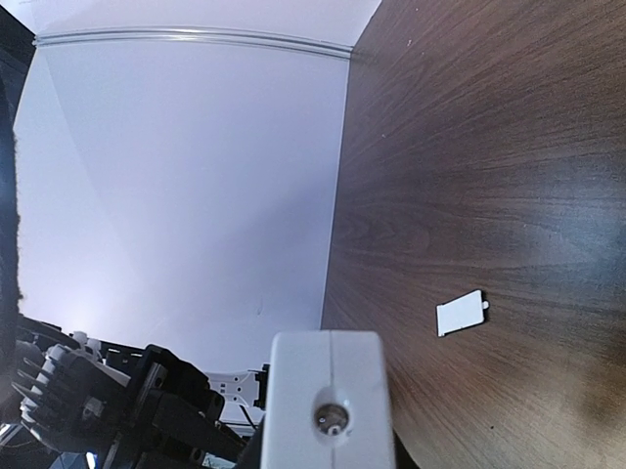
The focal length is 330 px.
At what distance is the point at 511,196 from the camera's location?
0.642ft

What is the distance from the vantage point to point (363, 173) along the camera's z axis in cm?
55.0

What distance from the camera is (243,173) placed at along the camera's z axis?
75.6 cm

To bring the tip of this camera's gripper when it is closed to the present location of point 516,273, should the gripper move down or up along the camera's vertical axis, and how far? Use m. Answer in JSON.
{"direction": "up", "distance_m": 0.029}

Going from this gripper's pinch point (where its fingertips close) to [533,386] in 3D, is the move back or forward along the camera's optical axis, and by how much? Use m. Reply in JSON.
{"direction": "forward", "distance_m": 0.058}

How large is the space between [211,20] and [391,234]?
0.701 metres

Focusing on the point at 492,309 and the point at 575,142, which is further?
the point at 492,309

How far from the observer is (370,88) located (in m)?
0.549

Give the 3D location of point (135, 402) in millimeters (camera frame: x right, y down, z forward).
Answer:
(-94, 88, 138)

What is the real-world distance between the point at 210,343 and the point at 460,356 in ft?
2.217

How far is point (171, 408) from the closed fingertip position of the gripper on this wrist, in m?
0.094

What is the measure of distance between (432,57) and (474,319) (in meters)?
0.277

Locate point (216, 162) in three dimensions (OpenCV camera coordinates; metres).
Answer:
(-0.238, -0.165, 0.747)

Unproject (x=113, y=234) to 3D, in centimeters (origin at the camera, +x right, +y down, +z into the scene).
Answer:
(-50.5, 0.3, 71.7)

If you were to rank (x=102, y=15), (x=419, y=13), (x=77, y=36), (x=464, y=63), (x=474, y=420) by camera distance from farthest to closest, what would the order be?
(x=77, y=36) → (x=102, y=15) → (x=419, y=13) → (x=464, y=63) → (x=474, y=420)

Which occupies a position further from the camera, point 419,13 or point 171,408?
point 419,13

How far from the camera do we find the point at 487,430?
0.177 m

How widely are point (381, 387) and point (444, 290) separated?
0.745 feet

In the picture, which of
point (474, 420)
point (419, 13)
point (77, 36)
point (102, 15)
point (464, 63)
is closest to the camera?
point (474, 420)

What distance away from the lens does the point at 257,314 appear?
2.541ft

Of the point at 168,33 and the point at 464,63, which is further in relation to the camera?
the point at 168,33

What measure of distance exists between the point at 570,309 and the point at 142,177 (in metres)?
0.828

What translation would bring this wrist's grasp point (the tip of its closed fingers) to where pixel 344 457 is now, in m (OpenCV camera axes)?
(0.003, -0.015, -0.043)

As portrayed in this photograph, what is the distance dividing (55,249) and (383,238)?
830mm

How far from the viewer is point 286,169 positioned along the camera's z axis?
2.520 ft

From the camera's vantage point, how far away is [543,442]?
0.424ft

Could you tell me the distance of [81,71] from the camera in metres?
0.677
